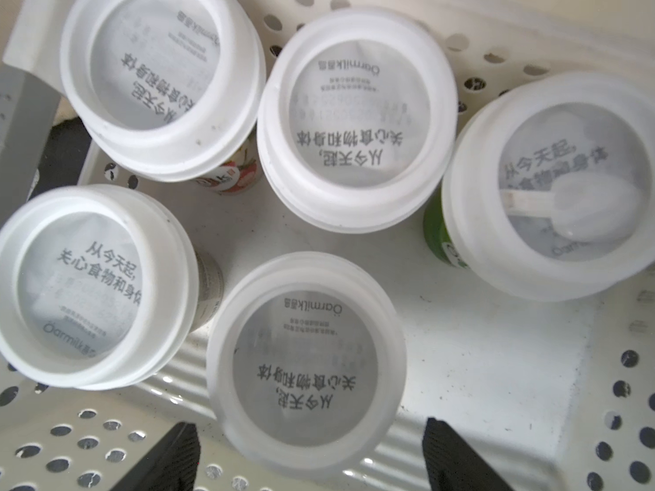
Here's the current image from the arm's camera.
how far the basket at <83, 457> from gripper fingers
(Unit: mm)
roughly 115 mm
